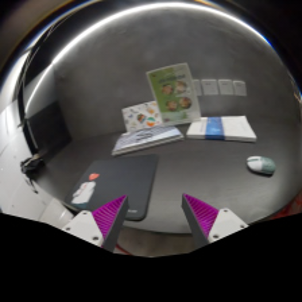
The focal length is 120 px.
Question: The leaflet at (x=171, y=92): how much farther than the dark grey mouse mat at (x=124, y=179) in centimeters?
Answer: approximately 19.4 centimeters

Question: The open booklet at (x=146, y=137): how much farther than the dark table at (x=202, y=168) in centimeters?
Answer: approximately 23.8 centimeters

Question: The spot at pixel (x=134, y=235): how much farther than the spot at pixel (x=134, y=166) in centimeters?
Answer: approximately 66.1 centimeters

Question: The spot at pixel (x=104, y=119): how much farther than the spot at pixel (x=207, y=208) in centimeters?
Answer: approximately 66.7 centimeters

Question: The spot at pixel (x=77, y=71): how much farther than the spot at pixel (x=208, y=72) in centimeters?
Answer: approximately 13.3 centimeters

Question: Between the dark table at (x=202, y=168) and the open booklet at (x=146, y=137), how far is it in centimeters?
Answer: approximately 30.8 centimeters

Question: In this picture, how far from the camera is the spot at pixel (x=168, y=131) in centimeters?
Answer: approximately 54.5 centimeters

